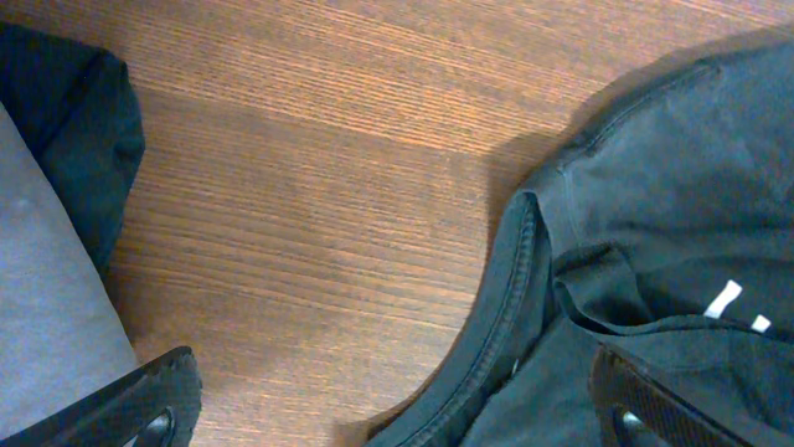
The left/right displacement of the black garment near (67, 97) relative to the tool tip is 14.0 cm to the left.
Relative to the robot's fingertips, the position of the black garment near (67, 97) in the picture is higher.
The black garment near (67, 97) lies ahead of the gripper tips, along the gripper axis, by 10.4 cm.
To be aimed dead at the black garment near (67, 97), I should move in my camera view up.
